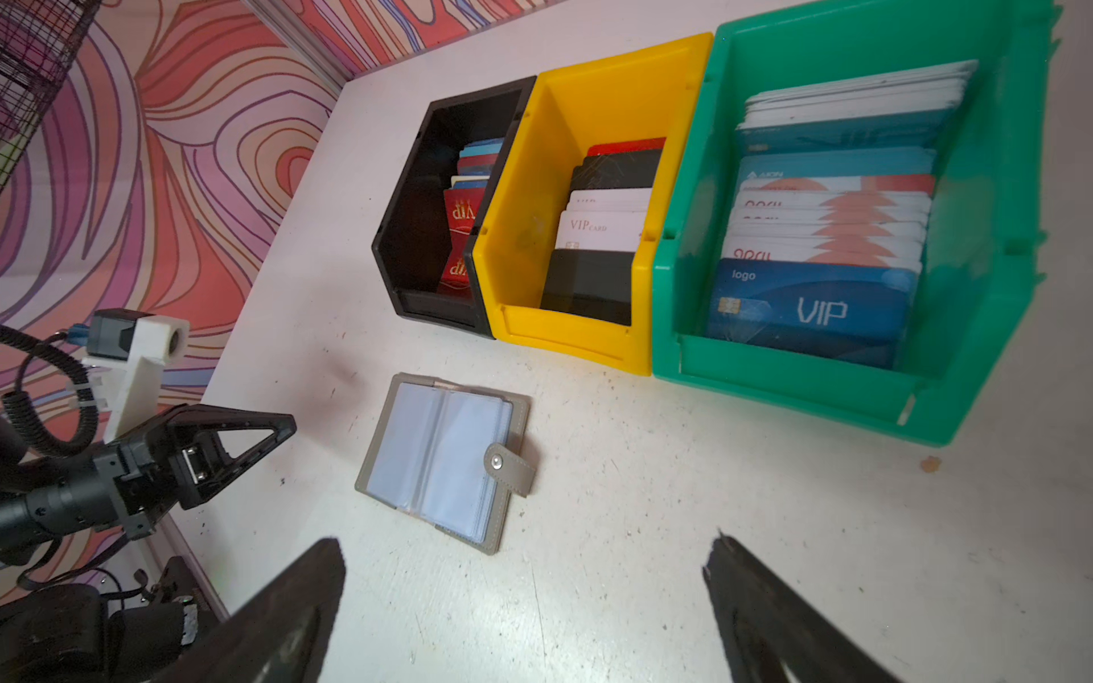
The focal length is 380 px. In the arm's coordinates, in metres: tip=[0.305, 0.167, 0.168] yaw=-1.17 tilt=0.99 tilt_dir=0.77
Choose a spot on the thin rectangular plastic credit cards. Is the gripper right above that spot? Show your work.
Thin rectangular plastic credit cards: at (809, 313)
Where the gripper would land: (661, 543)
Offset right in the image ≈ 0.097 m
Offset up in the image ≈ 0.106 m
Image right, in the arm's axes = (cos(yaw), sin(yaw)) = (cos(-1.17), sin(-1.17)) = (0.390, -0.921)
Image up, in the arm's axes = (-sin(yaw), cos(yaw)) = (0.921, 0.390)
Move = offset right × image right + offset up × image up = 0.097 × (0.390, -0.921) + 0.106 × (0.921, 0.390) = (0.135, -0.048) m
New position = tip + move = (0.305, 0.167) + (0.135, -0.048) = (0.440, 0.119) m
Distance to move = √(0.135² + (-0.048)²) = 0.143 m
Lined up (within 0.02 m)? 0.143 ≥ 0.02, so no
